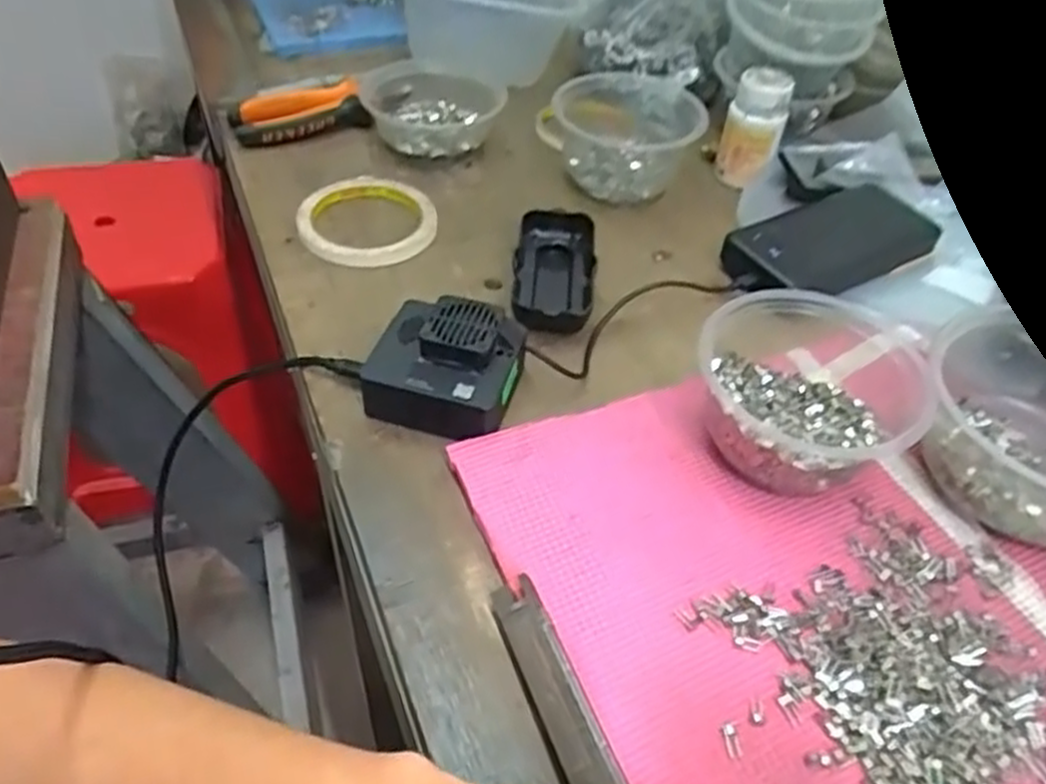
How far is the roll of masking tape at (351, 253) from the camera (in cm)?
57.9
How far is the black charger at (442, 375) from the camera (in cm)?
45.3
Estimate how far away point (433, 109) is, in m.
0.630
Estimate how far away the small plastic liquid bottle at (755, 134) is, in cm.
62.3
